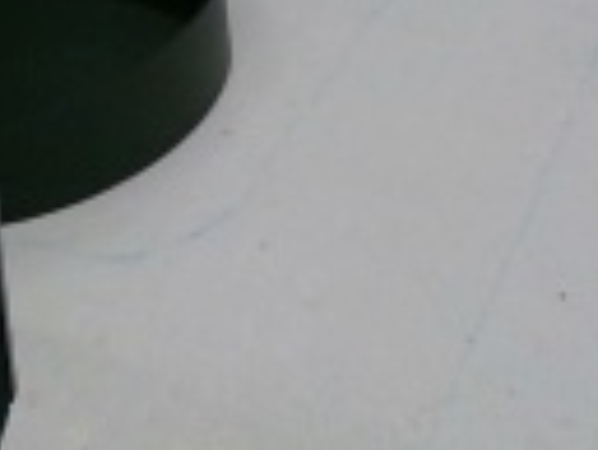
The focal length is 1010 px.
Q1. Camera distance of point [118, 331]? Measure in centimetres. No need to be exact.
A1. about 23 centimetres

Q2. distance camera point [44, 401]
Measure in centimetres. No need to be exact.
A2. about 22 centimetres

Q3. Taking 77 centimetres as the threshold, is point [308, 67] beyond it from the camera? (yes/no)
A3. no

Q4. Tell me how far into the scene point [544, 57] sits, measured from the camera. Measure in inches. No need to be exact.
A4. about 12 inches

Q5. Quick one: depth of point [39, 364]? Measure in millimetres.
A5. about 229 millimetres

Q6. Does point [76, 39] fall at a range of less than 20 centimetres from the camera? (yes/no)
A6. no

